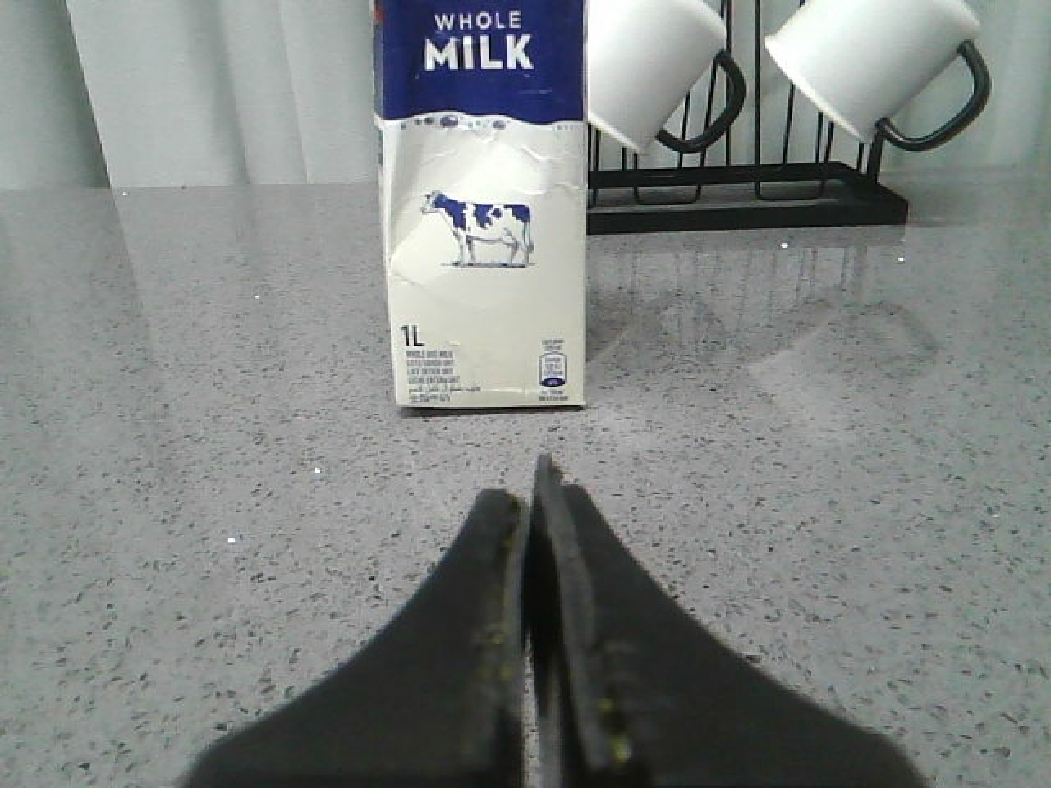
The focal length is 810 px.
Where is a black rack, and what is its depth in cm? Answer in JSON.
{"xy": [731, 206], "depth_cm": 57.2}
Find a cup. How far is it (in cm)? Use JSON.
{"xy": [859, 58], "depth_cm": 46.4}
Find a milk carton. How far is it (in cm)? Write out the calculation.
Position in the image: (480, 77)
Edges: (381, 204), (584, 202)
Span in pixels = √((584 - 381)² + (204 - 202)²) = 203 px
Physical span ≈ 7.1 cm
Distance = focal length · physical span / span in pixels = 810 · 7.1 / 203 = 28.3 cm
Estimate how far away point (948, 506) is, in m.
0.257
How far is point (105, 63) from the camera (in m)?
0.660
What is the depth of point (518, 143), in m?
0.274
